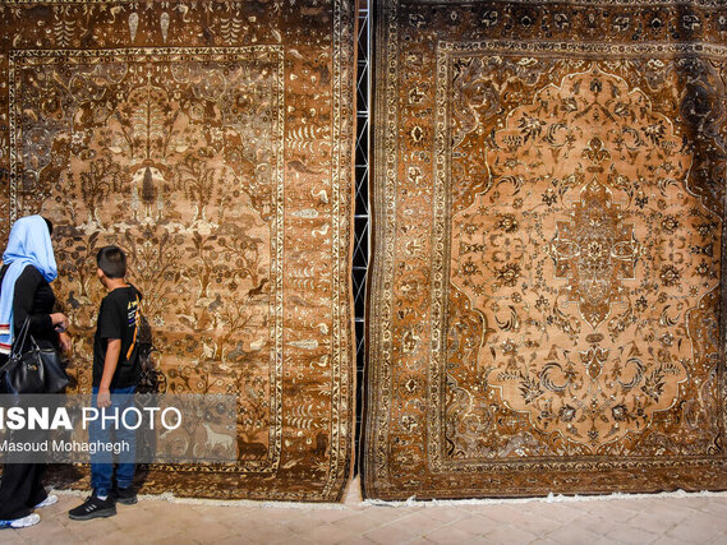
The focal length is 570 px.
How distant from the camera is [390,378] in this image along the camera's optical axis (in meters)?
3.78

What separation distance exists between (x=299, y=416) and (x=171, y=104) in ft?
7.42

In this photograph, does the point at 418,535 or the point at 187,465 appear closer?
the point at 418,535

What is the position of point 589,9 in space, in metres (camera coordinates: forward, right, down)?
(3.87, 1.53, -1.78)

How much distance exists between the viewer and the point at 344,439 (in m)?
3.76

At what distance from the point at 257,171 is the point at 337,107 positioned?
2.24ft

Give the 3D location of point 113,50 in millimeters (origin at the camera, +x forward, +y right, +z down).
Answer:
(3834, -1686, -1496)

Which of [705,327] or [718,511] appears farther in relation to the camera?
[705,327]

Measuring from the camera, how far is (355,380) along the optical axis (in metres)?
3.77

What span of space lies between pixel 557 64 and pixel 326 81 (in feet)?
5.15

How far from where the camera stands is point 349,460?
372 centimetres

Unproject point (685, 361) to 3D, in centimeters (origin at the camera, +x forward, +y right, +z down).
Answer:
(396, 222, 62)

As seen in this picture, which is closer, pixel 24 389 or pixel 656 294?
pixel 24 389

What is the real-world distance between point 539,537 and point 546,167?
231cm

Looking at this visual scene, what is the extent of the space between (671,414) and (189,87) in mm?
3968

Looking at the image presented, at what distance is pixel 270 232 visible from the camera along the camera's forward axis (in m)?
3.80

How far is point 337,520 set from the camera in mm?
3140

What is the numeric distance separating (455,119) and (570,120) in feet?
2.60

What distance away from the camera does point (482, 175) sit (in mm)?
3850

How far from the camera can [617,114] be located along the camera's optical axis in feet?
12.8

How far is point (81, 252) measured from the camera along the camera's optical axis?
3847 millimetres
